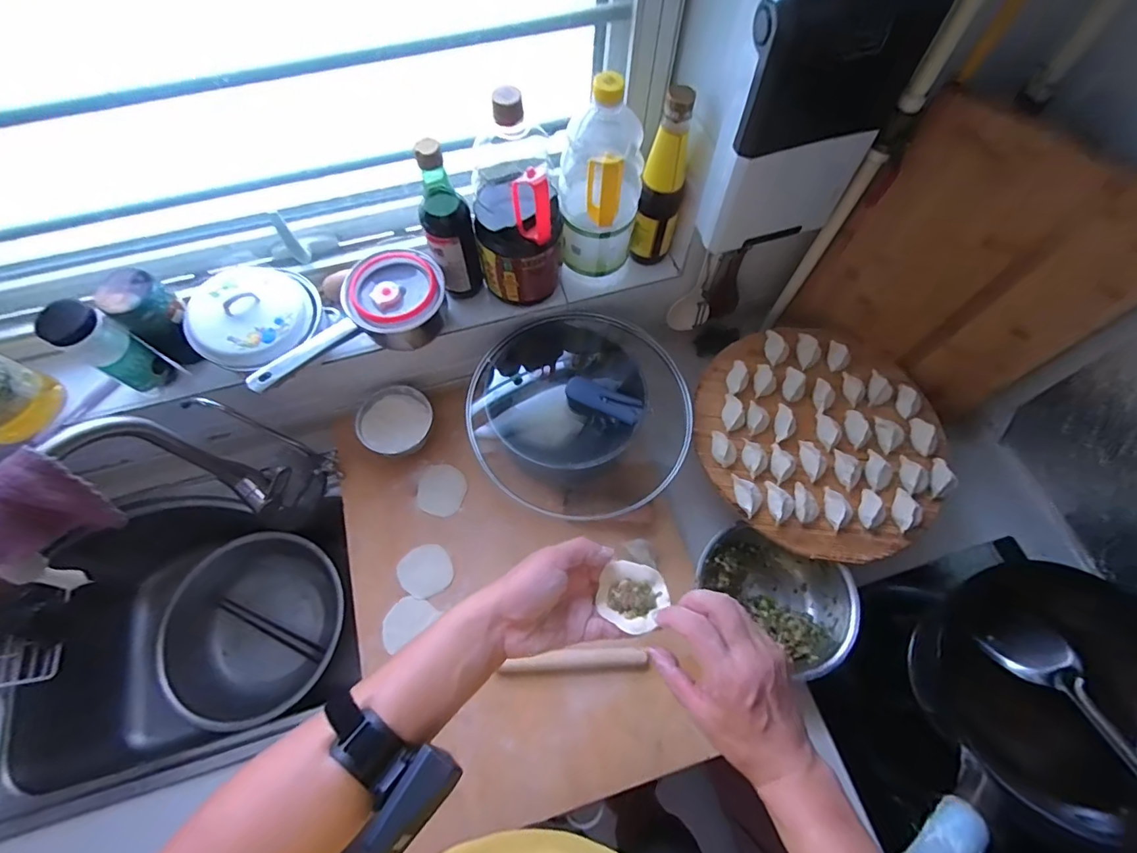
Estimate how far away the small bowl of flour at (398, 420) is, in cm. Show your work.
Endpoints: (354, 420), (433, 420)
Real size ~ 12.7 cm
Size in pixels = 433 - 354 = 79 px
Focal length ~ 500 px
Depth = focal length * real size / size in pixels = 500 * 12.7 / 79 = 80.4 cm
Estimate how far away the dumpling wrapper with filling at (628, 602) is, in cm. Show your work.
Endpoints: (632, 561), (632, 636)
Real size ~ 7.1 cm
Size in pixels = 636 - 561 = 75 px
Depth = focal length * real size / size in pixels = 500 * 7.1 / 75 = 47.3 cm
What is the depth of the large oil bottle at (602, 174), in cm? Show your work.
Endpoints: (602, 71), (600, 277)
Real size ~ 27.5 cm
Size in pixels = sqrt((602 - 600)**2 + (277 - 71)**2) = 206 px
Depth = focal length * real size / size in pixels = 500 * 27.5 / 206 = 66.7 cm
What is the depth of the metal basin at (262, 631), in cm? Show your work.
Endpoints: (247, 534), (247, 729)
Real size ~ 35.7 cm
Size in pixels = 729 - 534 = 195 px
Depth = focal length * real size / size in pixels = 500 * 35.7 / 195 = 91.5 cm
